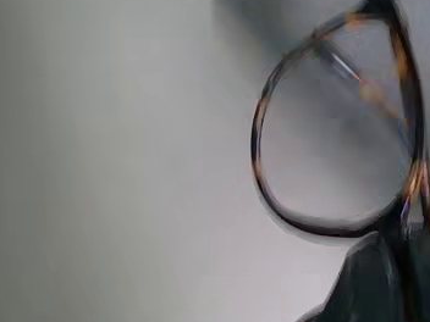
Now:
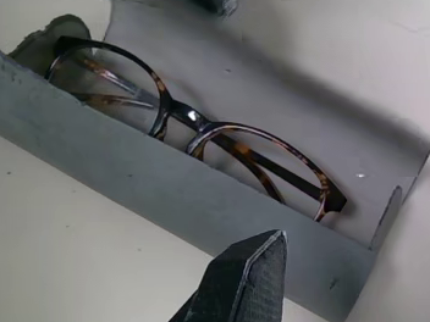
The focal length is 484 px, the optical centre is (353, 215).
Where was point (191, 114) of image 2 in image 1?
moved
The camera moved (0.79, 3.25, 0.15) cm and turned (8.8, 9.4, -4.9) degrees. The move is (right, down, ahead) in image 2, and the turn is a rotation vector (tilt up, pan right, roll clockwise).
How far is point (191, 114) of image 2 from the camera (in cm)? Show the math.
Match in image 1: it moved, so can't triangulate
Depth ≈ 19.6 cm
